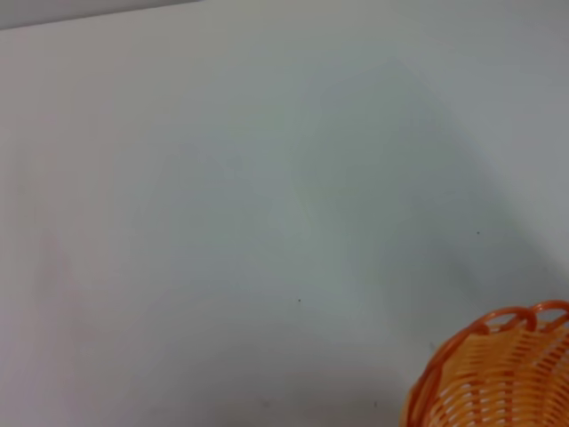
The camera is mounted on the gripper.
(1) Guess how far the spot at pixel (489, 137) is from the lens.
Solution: 40.8 cm.
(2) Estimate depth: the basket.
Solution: 26.9 cm.
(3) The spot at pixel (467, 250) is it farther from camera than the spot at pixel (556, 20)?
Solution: No.
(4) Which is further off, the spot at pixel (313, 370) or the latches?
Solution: I can't see the latches here.
